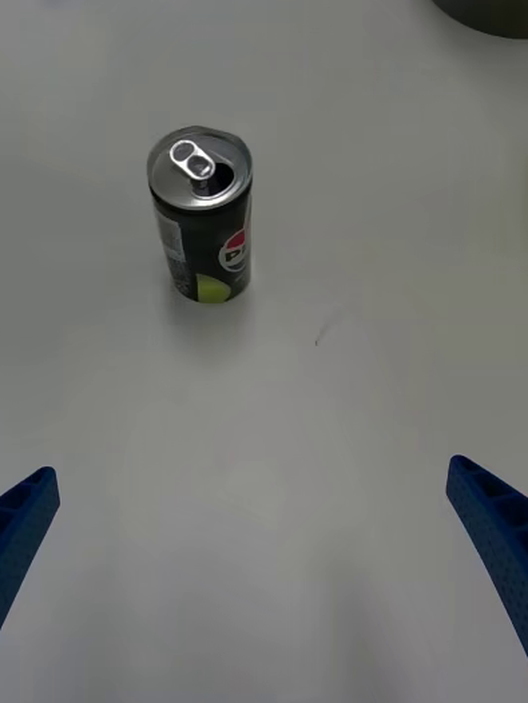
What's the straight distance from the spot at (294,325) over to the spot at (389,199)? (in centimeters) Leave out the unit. 12.3
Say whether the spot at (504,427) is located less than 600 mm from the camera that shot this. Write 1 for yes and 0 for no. 1
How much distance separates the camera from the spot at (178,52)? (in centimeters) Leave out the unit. 41.7
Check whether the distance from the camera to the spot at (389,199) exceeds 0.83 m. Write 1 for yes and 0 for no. 0
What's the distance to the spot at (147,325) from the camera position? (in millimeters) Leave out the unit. 323
